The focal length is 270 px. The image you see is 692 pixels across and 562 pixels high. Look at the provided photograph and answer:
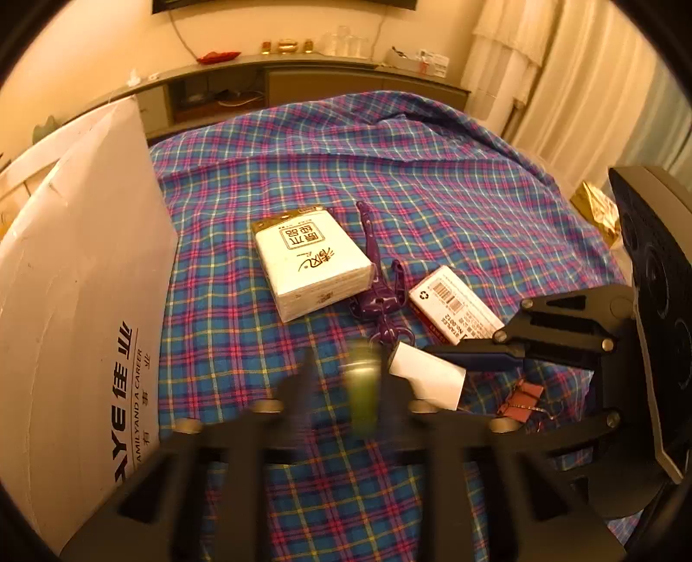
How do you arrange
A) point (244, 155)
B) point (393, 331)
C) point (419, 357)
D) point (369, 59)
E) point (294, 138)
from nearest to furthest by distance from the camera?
point (419, 357) → point (393, 331) → point (244, 155) → point (294, 138) → point (369, 59)

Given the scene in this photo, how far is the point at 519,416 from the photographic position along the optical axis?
5.05 inches

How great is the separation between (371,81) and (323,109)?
1110 millimetres

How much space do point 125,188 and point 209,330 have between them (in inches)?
3.86

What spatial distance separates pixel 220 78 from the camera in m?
1.027

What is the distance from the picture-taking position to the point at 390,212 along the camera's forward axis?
0.752ft

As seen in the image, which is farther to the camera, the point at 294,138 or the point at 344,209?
the point at 294,138

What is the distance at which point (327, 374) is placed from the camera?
0.470 feet

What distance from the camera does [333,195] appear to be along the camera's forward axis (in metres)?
0.233

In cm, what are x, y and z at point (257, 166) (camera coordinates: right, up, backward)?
(-8.7, 12.3, -24.3)

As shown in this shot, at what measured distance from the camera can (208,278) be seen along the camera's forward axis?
0.559 ft

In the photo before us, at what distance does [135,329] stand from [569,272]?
1.252 feet

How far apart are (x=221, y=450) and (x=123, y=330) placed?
8.1 cm

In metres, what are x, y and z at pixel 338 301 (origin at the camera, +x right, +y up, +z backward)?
(-0.002, -0.008, -0.156)

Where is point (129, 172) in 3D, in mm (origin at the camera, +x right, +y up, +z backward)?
(-114, 62, -99)

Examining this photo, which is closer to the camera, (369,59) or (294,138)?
(294,138)

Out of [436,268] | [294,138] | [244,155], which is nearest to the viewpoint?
[436,268]

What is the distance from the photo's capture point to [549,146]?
46.14 inches

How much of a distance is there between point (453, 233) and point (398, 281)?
3.41 inches

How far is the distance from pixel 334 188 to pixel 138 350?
209 millimetres

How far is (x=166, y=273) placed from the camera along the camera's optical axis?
158 mm

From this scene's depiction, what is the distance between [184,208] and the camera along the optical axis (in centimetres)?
21.1

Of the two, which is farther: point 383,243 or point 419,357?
point 383,243
